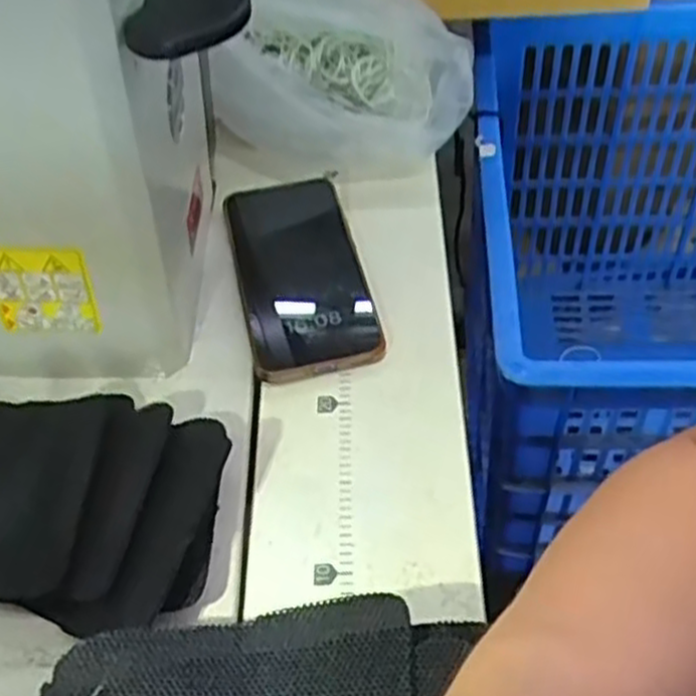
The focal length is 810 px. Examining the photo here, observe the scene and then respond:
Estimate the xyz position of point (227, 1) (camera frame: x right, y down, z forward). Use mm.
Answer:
(-47, -136, 319)

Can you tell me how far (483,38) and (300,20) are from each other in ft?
0.76

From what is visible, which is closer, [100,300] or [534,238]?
[100,300]

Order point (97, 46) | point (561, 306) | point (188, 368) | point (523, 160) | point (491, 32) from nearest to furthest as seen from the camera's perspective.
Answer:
point (97, 46) < point (188, 368) < point (491, 32) < point (523, 160) < point (561, 306)

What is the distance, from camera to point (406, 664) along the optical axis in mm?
303

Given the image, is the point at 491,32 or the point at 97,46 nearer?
the point at 97,46

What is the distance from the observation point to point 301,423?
0.44 meters

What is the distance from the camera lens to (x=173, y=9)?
311 millimetres

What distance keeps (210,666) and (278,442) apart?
14.2 cm

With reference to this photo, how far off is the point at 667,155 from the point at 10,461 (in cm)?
73.8

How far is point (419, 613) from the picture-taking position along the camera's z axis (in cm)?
36.9

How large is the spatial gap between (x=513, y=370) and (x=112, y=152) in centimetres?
28.3

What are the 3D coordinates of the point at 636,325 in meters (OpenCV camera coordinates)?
(0.367, -0.029, 1.018)

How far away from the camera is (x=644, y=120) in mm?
1062

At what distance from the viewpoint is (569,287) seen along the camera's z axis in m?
1.05

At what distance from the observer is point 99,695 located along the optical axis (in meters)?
0.29

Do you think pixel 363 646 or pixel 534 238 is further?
pixel 534 238

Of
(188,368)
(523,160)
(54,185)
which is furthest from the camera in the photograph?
(523,160)

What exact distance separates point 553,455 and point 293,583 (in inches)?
10.82

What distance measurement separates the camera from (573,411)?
533 mm

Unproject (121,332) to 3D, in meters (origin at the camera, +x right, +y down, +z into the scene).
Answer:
(-0.118, -0.008, 0.422)

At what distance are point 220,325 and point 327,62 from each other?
0.754 ft

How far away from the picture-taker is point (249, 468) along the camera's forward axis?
1.396ft
